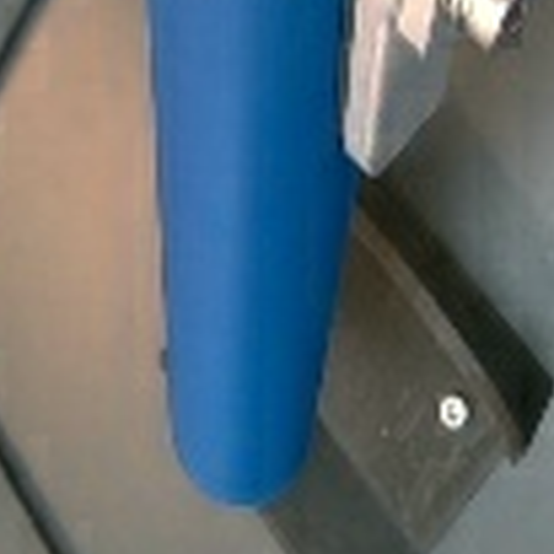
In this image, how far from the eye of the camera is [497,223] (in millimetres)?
335

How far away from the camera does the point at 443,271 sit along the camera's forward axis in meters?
0.324

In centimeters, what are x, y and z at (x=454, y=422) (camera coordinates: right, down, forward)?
(6.9, 4.2, 33.5)

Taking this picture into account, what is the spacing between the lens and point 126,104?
40.0 centimetres

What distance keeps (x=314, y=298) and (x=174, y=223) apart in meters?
0.031

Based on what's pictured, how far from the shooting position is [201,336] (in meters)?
0.179

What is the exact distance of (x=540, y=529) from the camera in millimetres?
339

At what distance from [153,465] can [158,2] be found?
0.985 ft

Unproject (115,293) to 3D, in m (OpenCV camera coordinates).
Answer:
(-0.079, 0.005, 0.413)

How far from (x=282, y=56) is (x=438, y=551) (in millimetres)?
264

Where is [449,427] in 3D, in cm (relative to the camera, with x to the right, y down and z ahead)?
(6.8, 4.4, 34.2)

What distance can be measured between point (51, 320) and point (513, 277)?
231 millimetres

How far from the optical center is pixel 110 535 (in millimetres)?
426

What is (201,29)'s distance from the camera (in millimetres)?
126

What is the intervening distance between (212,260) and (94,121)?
266 millimetres

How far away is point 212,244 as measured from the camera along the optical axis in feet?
0.516

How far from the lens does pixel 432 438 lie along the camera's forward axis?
0.346m
